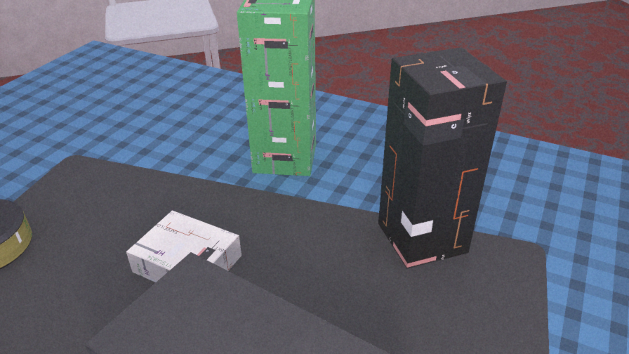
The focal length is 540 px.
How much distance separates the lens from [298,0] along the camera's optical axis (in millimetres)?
564

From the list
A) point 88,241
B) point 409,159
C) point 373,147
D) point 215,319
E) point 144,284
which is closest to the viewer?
point 215,319

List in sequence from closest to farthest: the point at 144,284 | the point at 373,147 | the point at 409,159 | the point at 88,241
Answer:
the point at 409,159 → the point at 144,284 → the point at 88,241 → the point at 373,147

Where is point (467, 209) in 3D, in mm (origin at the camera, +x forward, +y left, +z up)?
(508, -143, -30)

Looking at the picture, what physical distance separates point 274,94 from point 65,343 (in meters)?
0.314

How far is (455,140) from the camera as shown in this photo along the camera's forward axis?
0.452m

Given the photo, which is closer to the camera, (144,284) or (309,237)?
(144,284)

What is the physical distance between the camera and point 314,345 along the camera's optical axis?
0.379 m

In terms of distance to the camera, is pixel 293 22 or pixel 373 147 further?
pixel 373 147

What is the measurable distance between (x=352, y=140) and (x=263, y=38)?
213 mm

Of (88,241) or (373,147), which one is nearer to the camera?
(88,241)

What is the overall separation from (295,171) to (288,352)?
0.305m

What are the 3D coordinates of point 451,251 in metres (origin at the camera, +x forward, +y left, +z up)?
(0.537, -0.135, -0.073)

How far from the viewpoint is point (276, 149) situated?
25.02 inches

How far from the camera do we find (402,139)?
480 millimetres

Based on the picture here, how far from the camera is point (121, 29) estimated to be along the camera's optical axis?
2158 millimetres

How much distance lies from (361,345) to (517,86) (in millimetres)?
2604

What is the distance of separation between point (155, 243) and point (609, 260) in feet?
1.461

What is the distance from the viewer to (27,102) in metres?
0.806

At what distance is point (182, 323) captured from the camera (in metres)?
0.395

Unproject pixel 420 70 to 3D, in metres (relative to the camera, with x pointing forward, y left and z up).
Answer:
(0.448, -0.088, 0.088)

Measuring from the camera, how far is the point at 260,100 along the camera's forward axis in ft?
1.962

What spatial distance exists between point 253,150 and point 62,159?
9.84 inches
